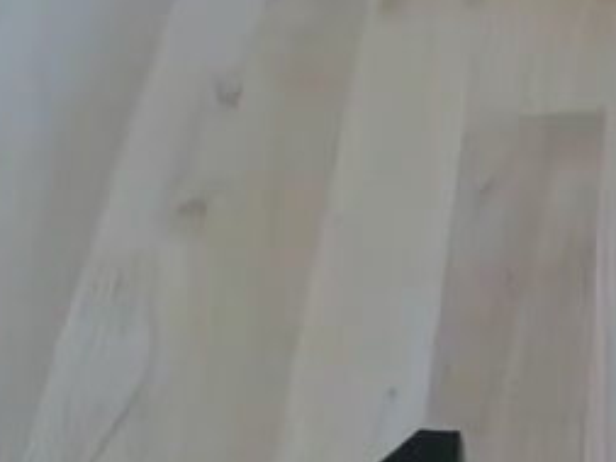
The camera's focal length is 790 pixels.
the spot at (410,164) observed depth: 11.0 inches
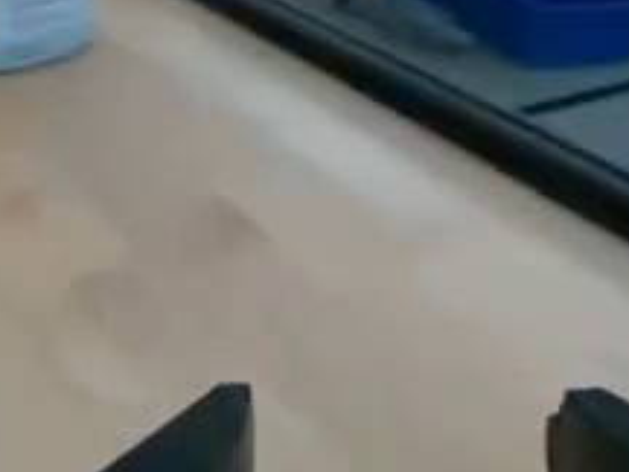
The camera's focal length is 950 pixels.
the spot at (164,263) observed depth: 14.1 inches
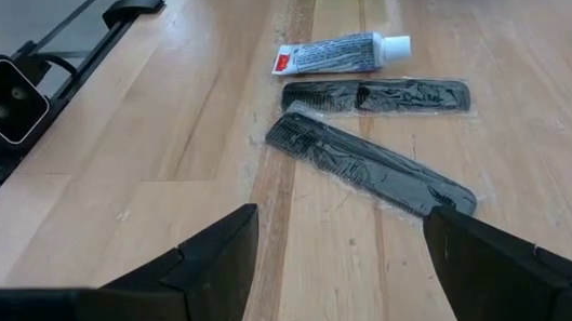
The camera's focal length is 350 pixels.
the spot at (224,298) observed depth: 3.1 inches
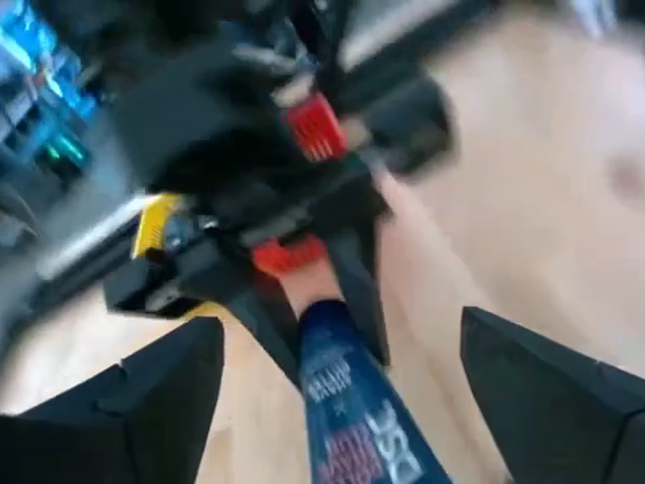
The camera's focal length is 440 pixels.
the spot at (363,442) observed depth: 4.5 inches
